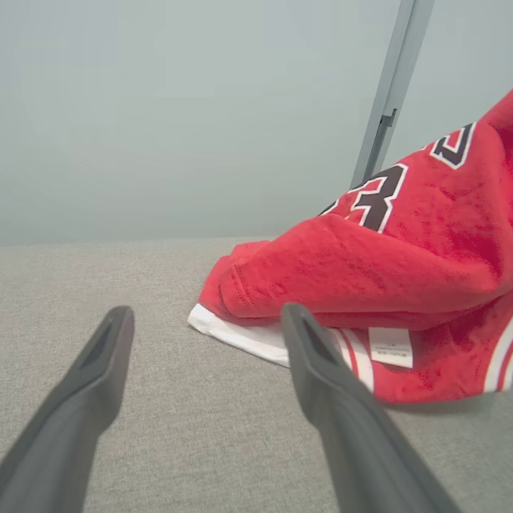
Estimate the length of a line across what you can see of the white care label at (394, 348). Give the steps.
Physical size ≈ 2.9 cm
Edge pixels: (370, 348), (411, 348)
Size in the image = 411 − 370 = 41 px
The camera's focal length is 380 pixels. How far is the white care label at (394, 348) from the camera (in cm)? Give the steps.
Depth = focal length × physical size ÷ size in the image = 380 × 2.9 ÷ 41 = 26.9 cm
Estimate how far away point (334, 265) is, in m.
0.240
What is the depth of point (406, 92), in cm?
73.0
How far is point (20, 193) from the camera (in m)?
0.621
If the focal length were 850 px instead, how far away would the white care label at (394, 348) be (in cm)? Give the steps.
Depth = focal length × physical size ÷ size in the image = 850 × 2.9 ÷ 41 = 60.1 cm
